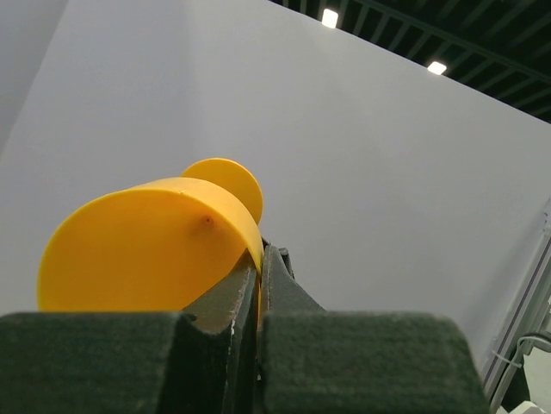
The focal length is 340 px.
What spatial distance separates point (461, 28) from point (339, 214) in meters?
2.40

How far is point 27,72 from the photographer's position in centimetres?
65.7

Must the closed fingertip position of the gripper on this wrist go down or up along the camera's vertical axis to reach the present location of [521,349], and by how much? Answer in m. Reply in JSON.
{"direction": "down", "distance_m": 0.226}

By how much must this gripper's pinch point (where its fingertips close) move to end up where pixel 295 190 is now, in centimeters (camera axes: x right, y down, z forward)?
(4.0, -5.9, 49.4)

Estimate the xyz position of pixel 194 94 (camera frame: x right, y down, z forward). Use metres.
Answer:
(-0.164, -0.227, 0.654)

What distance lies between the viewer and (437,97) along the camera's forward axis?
630 mm

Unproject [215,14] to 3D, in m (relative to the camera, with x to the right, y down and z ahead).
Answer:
(-0.122, -0.383, 0.652)

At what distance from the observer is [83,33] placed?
2.187 feet

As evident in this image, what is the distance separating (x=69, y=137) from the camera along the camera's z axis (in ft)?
2.20

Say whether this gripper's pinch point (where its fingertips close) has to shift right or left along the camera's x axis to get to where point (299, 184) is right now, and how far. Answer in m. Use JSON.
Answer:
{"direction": "right", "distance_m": 0.046}

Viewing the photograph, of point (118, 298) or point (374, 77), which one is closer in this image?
point (118, 298)

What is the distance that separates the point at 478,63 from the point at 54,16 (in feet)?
9.27

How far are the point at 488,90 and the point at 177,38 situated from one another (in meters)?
3.03

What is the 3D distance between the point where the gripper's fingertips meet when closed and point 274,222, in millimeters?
497

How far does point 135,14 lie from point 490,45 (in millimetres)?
2574

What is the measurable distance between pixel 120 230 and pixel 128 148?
59.1cm

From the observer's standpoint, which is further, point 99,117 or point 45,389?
point 99,117

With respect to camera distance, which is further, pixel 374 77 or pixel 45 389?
pixel 374 77

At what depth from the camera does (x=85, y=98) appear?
66.7 cm

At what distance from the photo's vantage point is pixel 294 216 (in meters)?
0.64

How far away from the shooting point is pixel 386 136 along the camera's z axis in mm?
634

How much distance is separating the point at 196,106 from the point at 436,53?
8.739ft

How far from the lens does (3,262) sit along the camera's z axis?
26.88 inches

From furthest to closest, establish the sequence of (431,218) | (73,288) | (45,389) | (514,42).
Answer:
(514,42)
(431,218)
(73,288)
(45,389)

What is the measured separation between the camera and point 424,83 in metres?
0.63

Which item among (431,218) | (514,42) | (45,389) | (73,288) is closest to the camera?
(45,389)

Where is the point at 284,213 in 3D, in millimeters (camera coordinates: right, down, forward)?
(12, 4, 644)
